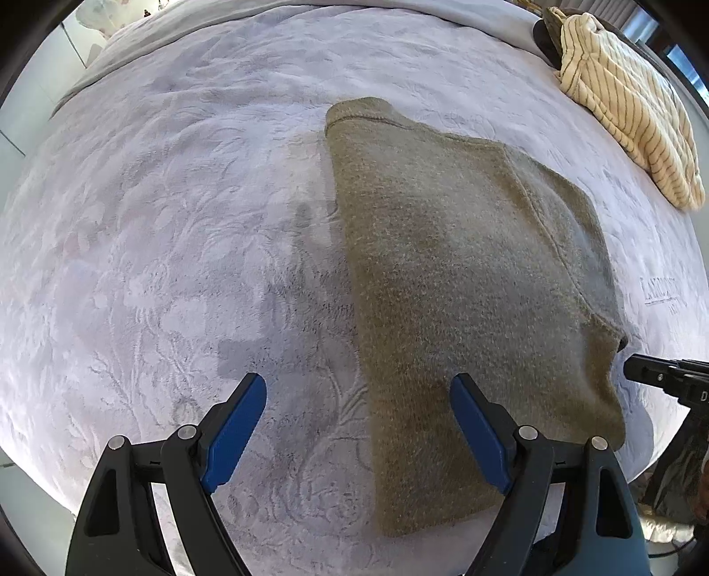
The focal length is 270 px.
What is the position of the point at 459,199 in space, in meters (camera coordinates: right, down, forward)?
(0.073, -0.073, 0.178)

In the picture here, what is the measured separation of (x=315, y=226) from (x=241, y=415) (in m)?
0.125

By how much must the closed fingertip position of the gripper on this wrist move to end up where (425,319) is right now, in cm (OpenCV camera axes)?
(3.7, -2.5, 1.7)

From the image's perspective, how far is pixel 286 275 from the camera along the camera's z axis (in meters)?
0.163

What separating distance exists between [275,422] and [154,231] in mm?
176

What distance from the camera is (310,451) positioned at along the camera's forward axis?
0.461 ft

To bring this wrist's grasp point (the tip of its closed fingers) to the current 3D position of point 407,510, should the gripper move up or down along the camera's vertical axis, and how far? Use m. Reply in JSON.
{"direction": "down", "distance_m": 0.083}

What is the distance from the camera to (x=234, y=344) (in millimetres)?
154

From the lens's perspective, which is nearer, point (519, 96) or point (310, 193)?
point (310, 193)

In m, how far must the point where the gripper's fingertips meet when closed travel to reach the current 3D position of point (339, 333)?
0.032

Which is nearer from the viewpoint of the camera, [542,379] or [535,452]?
[535,452]

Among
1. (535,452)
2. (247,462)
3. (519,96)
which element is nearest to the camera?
(535,452)

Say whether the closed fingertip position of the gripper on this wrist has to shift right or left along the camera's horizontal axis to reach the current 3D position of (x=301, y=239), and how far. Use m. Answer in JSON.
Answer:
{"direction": "left", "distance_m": 0.036}

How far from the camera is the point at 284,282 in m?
0.162

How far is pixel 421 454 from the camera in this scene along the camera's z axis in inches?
4.98

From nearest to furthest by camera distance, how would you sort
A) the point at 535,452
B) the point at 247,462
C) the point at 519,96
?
1. the point at 535,452
2. the point at 247,462
3. the point at 519,96

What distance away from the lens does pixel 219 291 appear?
163 millimetres

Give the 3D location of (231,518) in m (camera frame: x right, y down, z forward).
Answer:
(-0.086, 0.147, 0.125)

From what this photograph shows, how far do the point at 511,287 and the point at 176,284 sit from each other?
0.754ft

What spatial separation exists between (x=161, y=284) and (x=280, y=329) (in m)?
0.102

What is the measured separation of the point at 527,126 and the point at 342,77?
21.3cm

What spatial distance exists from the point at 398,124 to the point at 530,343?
0.201 m

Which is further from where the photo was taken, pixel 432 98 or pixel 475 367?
pixel 432 98

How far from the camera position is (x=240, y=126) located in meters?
0.192

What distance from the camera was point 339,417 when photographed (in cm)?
14.6

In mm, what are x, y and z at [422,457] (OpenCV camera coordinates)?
(34, 83, 126)

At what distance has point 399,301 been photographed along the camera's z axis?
0.492 ft
